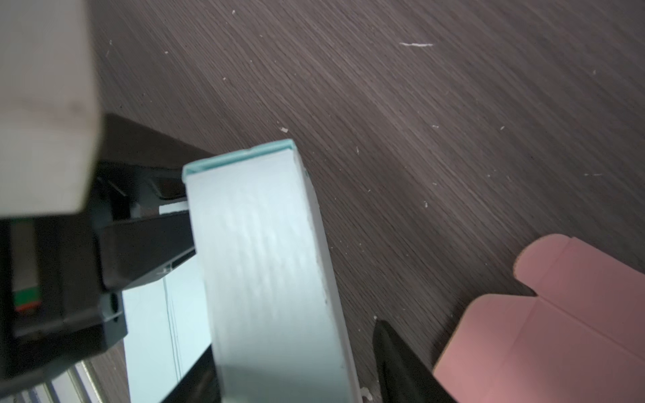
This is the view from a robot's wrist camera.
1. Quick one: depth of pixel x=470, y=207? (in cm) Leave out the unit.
15.5
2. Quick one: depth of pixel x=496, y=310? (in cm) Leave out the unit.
14.1
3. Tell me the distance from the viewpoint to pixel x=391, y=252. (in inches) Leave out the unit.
6.4
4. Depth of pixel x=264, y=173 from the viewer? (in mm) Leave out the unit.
71
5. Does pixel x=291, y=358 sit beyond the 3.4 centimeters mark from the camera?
yes
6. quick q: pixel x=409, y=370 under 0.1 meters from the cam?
yes
